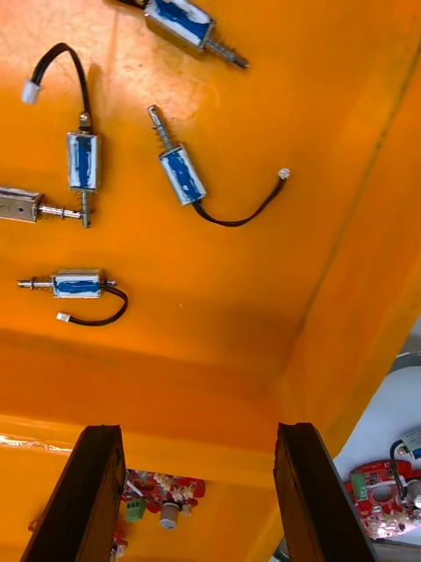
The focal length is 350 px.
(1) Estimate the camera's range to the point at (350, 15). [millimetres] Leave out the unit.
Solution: 167
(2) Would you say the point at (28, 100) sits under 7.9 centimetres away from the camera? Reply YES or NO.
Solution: NO.
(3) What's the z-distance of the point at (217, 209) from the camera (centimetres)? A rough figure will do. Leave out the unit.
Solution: 21
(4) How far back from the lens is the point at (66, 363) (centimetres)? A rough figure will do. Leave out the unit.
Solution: 23
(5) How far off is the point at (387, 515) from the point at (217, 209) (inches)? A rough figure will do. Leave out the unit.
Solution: 13
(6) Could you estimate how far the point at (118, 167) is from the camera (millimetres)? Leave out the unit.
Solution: 195
